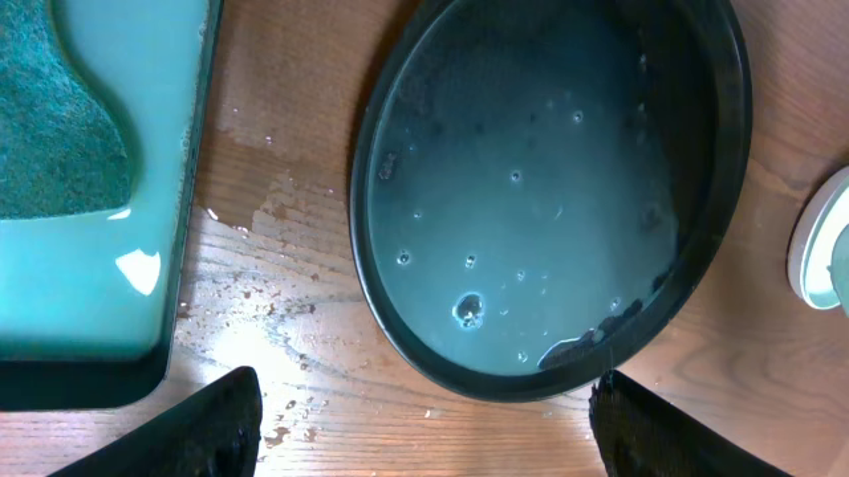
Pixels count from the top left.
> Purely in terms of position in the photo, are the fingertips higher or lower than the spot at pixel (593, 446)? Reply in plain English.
In the photo, the fingertips appear higher than the spot at pixel (593, 446).
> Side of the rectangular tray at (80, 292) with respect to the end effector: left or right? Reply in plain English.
left
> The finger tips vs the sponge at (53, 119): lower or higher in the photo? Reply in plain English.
In the photo, the finger tips appear lower than the sponge at (53, 119).
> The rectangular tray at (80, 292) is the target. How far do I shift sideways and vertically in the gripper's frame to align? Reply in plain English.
To line the gripper up with the rectangular tray at (80, 292) in its own frame, it should move 7.4 inches to the left and 2.1 inches down.
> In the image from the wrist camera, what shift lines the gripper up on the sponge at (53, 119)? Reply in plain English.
Jog 6.7 inches to the left and 1.4 inches up.
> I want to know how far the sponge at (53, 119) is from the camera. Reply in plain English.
7.5 inches.
